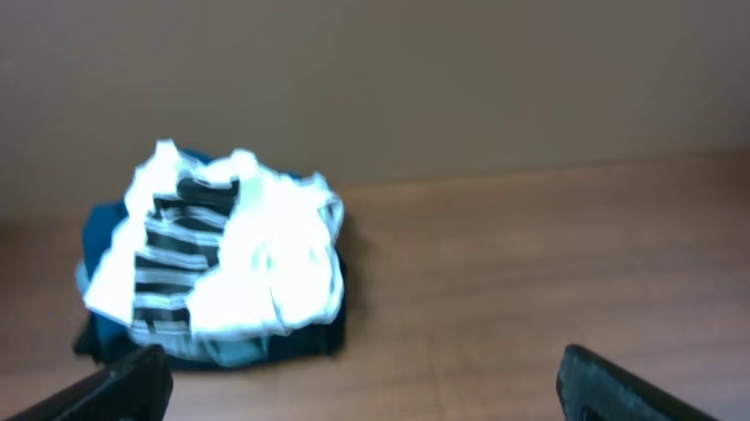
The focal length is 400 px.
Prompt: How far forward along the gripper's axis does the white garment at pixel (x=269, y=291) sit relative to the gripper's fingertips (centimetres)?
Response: 25.2

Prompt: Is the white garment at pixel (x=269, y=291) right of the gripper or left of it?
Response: left

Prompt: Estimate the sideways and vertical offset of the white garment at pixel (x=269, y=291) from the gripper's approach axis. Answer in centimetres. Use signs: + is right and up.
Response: [-9.6, -16.1]

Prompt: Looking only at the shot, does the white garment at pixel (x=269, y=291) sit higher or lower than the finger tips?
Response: higher

